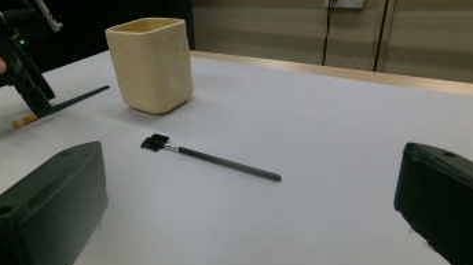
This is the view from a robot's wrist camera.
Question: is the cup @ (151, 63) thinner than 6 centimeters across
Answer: No.

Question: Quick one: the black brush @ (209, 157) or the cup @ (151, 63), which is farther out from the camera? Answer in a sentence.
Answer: Ranking the cup @ (151, 63) and the black brush @ (209, 157) by depth, the farther comes out as the cup.

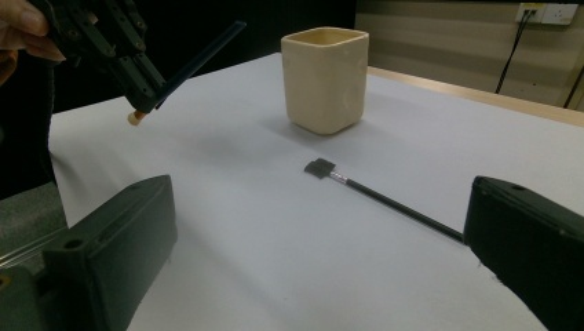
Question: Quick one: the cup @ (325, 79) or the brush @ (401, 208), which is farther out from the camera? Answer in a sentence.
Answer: Ranking the brush @ (401, 208) and the cup @ (325, 79) by depth, the farther comes out as the cup.

